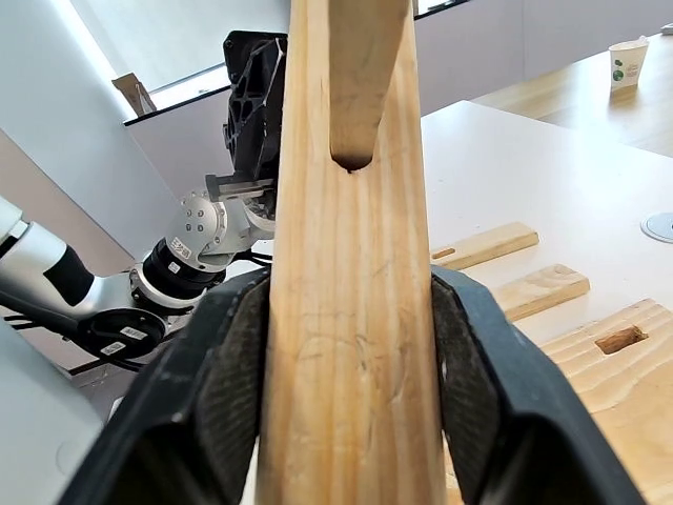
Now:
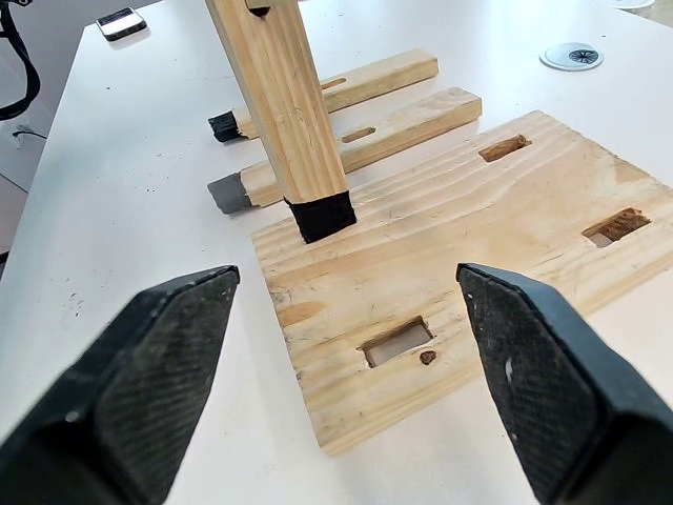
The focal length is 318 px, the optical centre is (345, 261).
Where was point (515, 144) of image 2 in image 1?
[631, 334]
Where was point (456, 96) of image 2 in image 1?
[563, 274]
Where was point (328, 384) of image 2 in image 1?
out of view
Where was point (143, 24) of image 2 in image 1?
hidden
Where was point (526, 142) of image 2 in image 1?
[642, 334]
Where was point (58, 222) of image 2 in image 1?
hidden
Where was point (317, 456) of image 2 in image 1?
out of view
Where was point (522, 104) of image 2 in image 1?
[631, 282]
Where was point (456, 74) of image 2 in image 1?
[558, 245]
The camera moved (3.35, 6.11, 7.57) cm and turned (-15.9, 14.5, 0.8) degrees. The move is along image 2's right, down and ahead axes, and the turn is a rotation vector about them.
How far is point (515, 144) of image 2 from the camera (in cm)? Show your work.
Match in image 1: (631, 334)
Lens distortion: small
Corrected for the turn = (631, 334) rotated by (15.9, -14.5, -0.8) degrees = (507, 237)
Parallax in y = 237 − 144 = 93 px
Pixels from centre = 237 − 261 = -24 px
Depth = (focal length × move down − pixels from centre × move ahead) ÷ parallax = (318 × 6.11 − (-24) × 7.57) ÷ 93 = (1942.98 − (-181.68)) ÷ 93 = 2124.66 ÷ 93 = 22.8 cm
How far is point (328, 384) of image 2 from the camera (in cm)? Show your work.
Match in image 1: out of view, so can't triangulate
Depth by eye ≈ 15.3 cm
